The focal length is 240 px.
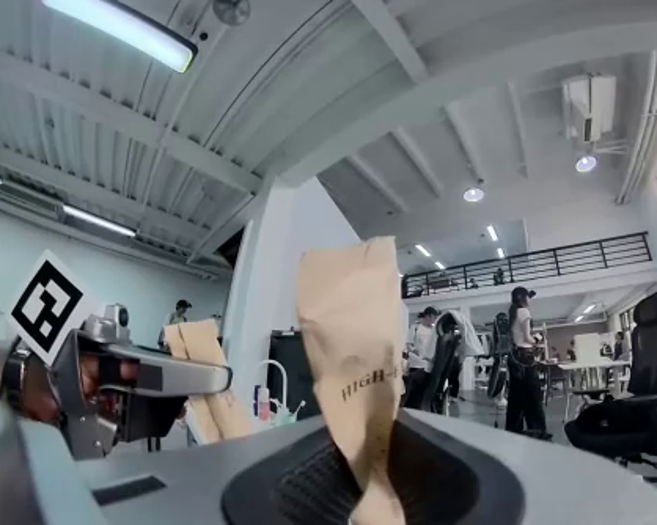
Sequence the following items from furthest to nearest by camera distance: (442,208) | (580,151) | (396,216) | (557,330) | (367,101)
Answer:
(396,216) > (442,208) > (557,330) > (580,151) > (367,101)

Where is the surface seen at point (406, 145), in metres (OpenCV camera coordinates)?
(1.834, -2.990, 5.490)

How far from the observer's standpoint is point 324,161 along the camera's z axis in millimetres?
1879

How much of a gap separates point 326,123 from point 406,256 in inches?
285.15

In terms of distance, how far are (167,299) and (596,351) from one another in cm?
634.2

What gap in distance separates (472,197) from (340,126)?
4890 millimetres

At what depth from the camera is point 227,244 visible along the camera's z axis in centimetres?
369.4

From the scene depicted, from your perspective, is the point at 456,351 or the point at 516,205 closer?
the point at 456,351

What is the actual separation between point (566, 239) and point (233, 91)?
22.612ft

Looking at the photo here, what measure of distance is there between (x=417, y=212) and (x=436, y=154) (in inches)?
83.93

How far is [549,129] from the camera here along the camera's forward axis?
11.707 ft

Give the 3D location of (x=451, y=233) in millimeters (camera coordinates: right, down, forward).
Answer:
(3589, -937, 6370)

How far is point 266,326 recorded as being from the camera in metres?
1.788

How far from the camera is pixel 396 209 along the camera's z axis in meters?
7.543

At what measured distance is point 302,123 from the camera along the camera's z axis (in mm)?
1868

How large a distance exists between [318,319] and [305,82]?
1.953 meters

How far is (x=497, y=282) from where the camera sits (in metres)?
4.955

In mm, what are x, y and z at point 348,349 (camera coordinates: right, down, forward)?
(7, 32, 84)

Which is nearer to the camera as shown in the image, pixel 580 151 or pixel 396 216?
pixel 580 151

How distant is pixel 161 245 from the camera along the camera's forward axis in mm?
4334

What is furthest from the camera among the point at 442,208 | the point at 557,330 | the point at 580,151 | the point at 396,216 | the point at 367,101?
the point at 396,216

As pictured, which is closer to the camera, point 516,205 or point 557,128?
point 557,128

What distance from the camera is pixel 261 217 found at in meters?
2.004
